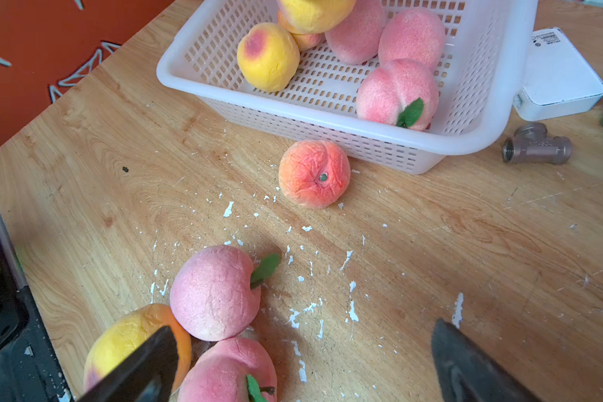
In the wrist view, how should the gripper be shifted to sit in line with the metal tee fitting at (529, 146)?
right 8.5 inches; up 0.3 inches
how far sideways is the white box at (563, 89) from the tool tip
right 10.5 inches
what's the forward distance to the white box at (563, 89) from the fingertips along the gripper's axis
8.9 inches
How far must I push the gripper forward so the fingertips line up with the metal tee fitting at (529, 146)?
7.2 inches
How much up-down offset separates the white box at (563, 89) from the TCP's approach line in the tool frame?
up 2.0 inches
